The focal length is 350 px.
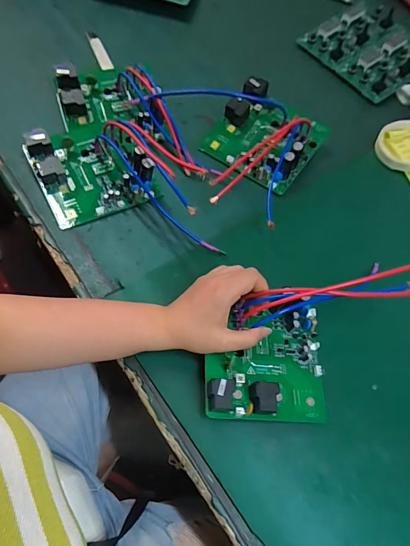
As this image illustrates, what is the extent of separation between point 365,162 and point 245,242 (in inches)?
9.57

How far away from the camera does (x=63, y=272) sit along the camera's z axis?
0.463m

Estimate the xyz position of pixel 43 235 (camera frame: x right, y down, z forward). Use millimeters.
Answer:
(-224, -42, 488)

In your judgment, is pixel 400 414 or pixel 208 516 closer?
pixel 400 414

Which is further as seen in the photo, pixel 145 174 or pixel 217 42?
pixel 217 42

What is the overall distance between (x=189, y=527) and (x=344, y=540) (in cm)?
23.0

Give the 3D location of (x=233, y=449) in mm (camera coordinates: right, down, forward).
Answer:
(31, 196, 348)

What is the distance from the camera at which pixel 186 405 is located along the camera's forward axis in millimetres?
370

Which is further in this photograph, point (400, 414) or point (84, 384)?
point (84, 384)

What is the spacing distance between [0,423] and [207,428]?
0.215 meters

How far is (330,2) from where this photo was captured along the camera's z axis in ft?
2.886

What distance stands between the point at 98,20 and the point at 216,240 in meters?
0.559

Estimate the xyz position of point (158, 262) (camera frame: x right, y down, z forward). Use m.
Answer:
(-0.066, -0.004, 0.483)

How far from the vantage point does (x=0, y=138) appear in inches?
23.04

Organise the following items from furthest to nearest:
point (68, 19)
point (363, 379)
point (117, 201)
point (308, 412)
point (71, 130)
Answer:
point (68, 19), point (71, 130), point (117, 201), point (363, 379), point (308, 412)

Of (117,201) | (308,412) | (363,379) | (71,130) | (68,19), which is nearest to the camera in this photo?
(308,412)

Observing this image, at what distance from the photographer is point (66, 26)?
0.791 metres

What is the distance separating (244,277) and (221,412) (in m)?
0.145

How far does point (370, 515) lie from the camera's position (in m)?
0.326

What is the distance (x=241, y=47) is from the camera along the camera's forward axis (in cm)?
77.6

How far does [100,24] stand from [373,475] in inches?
35.19

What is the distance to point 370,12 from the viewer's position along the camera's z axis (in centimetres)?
81.4

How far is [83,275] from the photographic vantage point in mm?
457
